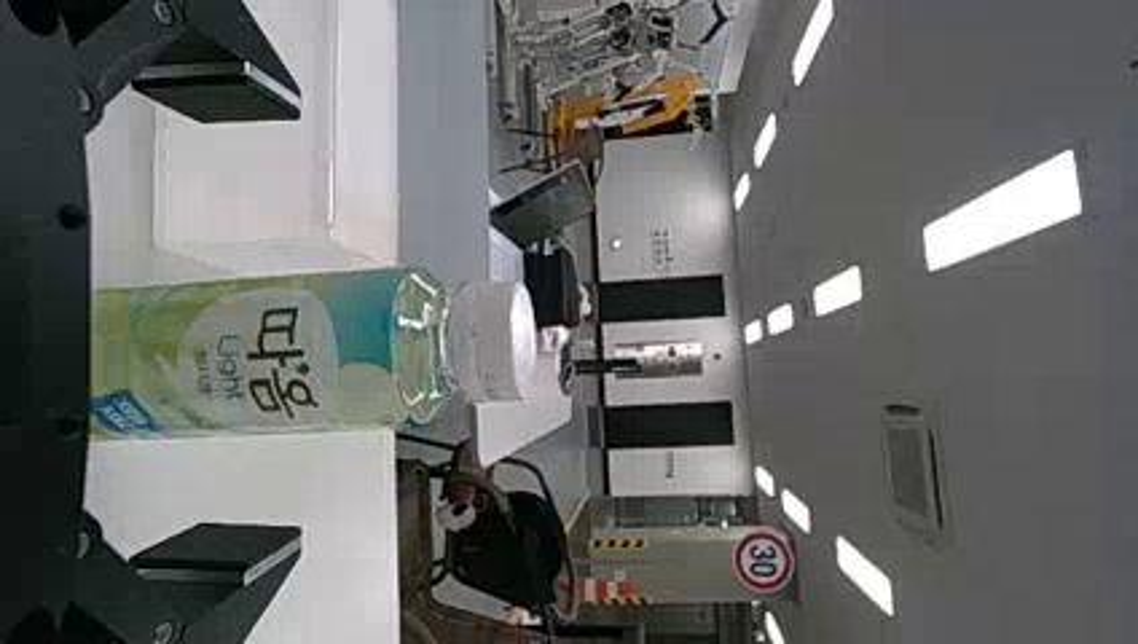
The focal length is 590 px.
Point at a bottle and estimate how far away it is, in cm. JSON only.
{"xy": [342, 350], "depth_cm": 17.5}
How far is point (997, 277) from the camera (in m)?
2.75
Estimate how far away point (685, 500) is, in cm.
656.6
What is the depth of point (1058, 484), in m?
2.41
